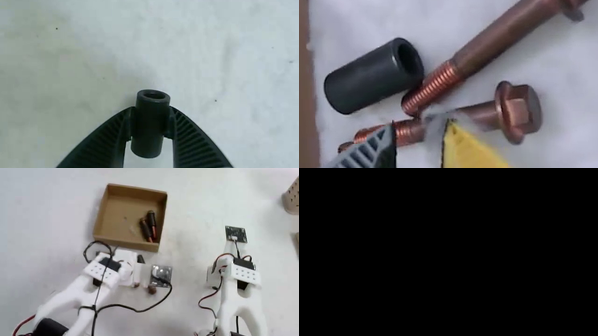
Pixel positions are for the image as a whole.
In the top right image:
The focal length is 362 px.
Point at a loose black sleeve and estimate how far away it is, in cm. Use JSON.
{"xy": [373, 76], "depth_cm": 13.2}
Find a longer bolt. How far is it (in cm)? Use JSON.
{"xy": [508, 30], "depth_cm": 11.2}
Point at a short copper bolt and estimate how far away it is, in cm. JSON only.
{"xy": [508, 112], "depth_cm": 11.8}
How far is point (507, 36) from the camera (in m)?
0.113
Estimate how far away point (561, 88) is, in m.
0.121
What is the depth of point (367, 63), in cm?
13.3
